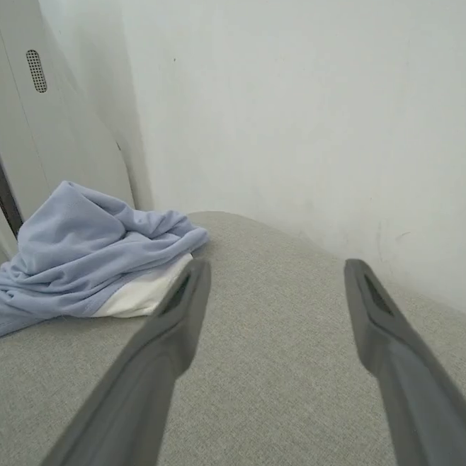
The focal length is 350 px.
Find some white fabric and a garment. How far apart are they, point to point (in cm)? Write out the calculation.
White fabric: at (132, 302), depth ≈ 32.1 cm
Garment: at (91, 242), depth ≈ 33.0 cm
Offset in the image plane ≈ 6.9 cm
Depth offset = 33.0 − 32.1 = 0.9 cm
Total distance = √(offset in the image plane² + depth offset²) = √(6.9² + 0.9²) = 7.0 cm
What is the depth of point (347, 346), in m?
0.306
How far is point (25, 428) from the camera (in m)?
0.236
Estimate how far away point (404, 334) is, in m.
0.077
